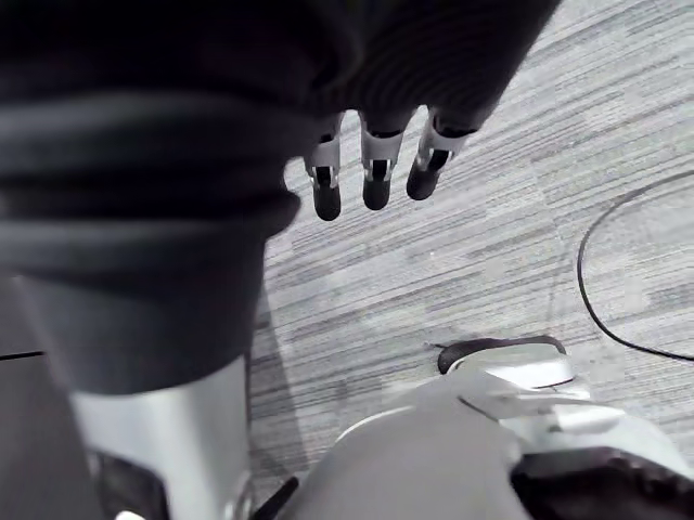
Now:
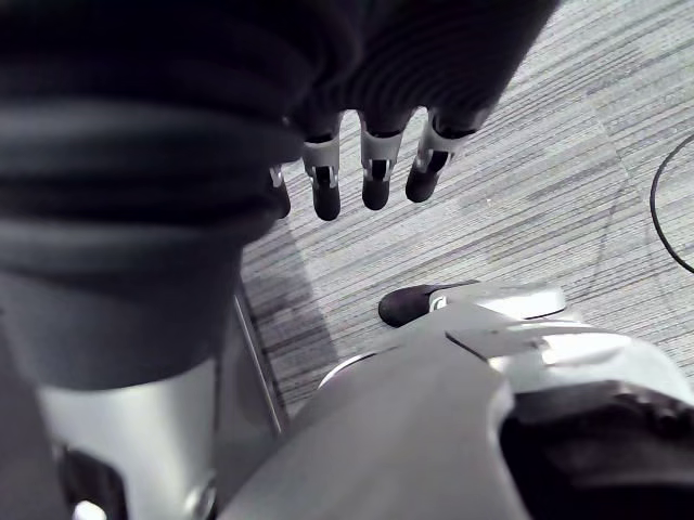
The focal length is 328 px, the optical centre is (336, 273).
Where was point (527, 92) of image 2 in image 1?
[475, 155]
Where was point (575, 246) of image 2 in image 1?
[506, 305]
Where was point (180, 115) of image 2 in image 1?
on the gripper
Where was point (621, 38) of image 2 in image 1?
[569, 109]
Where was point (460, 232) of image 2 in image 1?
[404, 280]
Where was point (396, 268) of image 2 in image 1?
[346, 307]
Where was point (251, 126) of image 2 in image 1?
on the gripper
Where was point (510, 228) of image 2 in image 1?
[449, 281]
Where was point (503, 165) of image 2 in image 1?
[448, 222]
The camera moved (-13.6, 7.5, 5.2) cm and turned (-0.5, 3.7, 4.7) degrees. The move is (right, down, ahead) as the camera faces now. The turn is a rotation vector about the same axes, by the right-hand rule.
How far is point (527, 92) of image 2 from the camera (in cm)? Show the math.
Match in image 1: (475, 155)
Lens distortion: small
With the camera's turn undone = (475, 155) rotated by (0.5, -3.7, -4.7) degrees = (441, 145)
Shift in x = 441 - 527 = -86 px
Pixels from centre = 441 - 336 = 105 px
Depth = (focal length * move right - pixels from centre * move ahead) / shift = (328 * (-13.6) - 105 * 5.2) / (-86) = (-4460.8 - 546) / (-86) = -5006.8 / (-86) = 58.2 cm
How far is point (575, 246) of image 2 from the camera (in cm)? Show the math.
Match in image 1: (506, 305)
Lens distortion: small
With the camera's turn undone = (506, 305) rotated by (0.5, -3.7, -4.7) degrees = (482, 288)
Shift in x = 482 - 575 = -93 px
Pixels from centre = 482 - 336 = 146 px
Depth = (focal length * move right - pixels from centre * move ahead) / shift = (328 * (-13.6) - 146 * 5.2) / (-93) = (-4460.8 - 759.2) / (-93) = -5220 / (-93) = 56.1 cm
